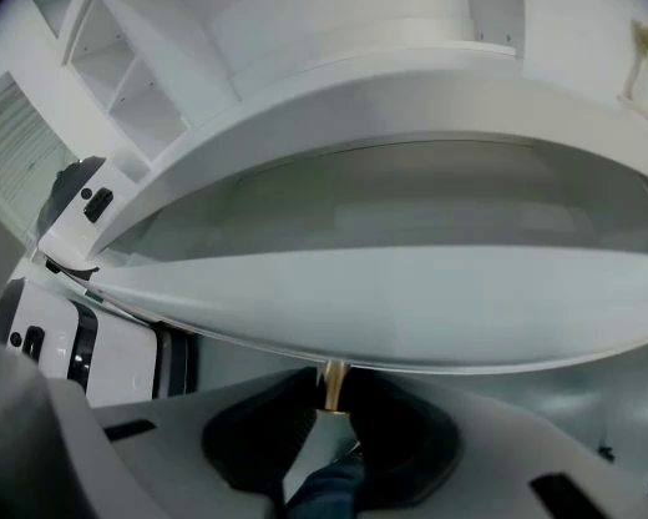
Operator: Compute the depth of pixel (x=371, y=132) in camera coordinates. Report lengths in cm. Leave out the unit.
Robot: 4.4
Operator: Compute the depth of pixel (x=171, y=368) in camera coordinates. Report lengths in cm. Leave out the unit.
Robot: 76.1
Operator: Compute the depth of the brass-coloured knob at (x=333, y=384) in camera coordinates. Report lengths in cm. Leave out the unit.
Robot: 8.5
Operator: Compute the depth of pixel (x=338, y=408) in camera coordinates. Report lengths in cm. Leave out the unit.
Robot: 8.4
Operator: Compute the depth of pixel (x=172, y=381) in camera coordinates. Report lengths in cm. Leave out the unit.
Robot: 74.0
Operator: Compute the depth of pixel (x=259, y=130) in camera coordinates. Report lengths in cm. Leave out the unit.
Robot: 4.9
